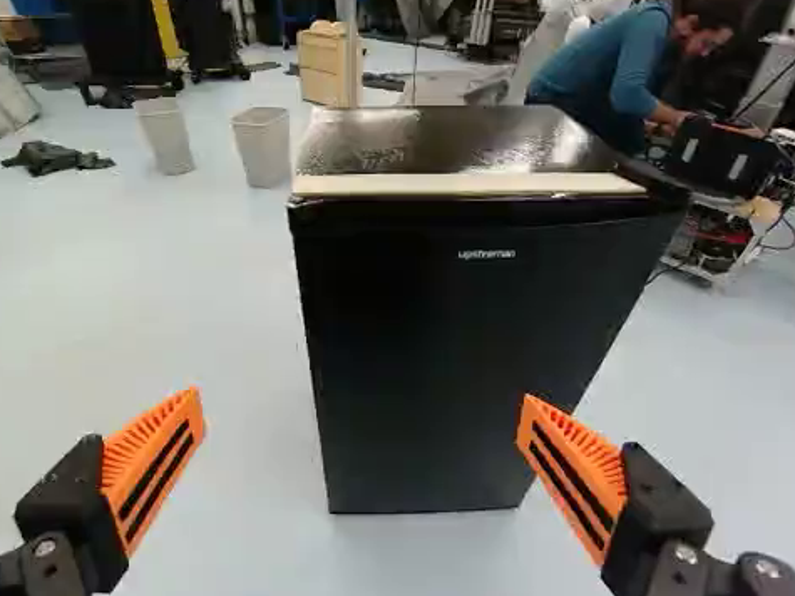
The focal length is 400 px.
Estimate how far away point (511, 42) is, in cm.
490.5
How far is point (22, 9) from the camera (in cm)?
385.4
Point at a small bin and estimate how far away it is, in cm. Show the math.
Pixel: (163, 141)
Edge pixels: (147, 142), (187, 129)
Apparent size = sqrt((187 - 147)^2 + (142 - 129)^2) = 42 px
Real size ≈ 24.0 cm
Depth = focal length * real size / apparent size = 400 * 24.0 / 42 = 228.6 cm
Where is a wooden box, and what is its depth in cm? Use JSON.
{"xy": [325, 67], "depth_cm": 332.0}
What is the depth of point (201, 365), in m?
1.27
